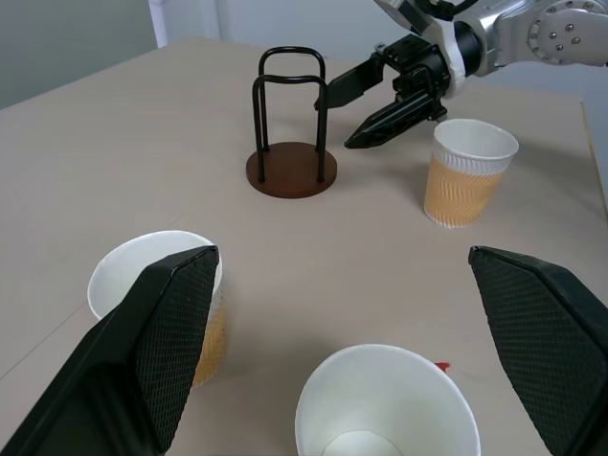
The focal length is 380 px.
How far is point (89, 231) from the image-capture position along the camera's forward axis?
37.2 centimetres

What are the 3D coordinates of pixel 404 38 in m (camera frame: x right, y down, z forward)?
(0.089, -0.168, 0.333)

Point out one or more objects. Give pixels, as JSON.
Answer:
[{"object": "wire cup holder", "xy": [291, 132]}]

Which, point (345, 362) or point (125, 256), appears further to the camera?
point (125, 256)

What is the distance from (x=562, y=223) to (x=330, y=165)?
9.61 inches

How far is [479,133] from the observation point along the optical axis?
329 mm

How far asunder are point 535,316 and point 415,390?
121 millimetres

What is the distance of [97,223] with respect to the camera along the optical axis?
38.0 centimetres

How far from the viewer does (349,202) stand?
1.295 ft

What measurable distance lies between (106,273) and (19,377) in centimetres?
12.7

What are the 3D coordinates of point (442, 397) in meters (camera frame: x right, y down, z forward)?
(0.062, 0.076, 0.168)

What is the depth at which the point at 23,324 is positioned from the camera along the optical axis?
0.967ft

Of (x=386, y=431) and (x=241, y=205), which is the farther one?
(x=241, y=205)

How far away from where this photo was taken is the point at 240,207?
1.290ft

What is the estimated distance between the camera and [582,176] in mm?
423

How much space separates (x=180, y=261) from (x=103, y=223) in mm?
344

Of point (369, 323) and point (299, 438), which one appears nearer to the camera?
point (299, 438)

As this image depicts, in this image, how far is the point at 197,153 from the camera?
0.470 m
